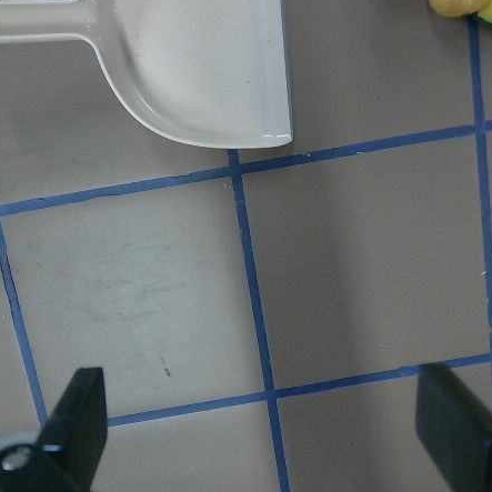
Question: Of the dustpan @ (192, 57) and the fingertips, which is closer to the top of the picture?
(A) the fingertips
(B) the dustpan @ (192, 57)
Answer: B

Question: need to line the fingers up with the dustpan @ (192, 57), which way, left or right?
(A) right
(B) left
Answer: B

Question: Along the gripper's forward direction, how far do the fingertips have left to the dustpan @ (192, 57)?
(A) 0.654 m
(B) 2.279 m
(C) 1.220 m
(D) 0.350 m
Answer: D

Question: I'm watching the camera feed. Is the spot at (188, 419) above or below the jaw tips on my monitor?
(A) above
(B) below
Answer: B

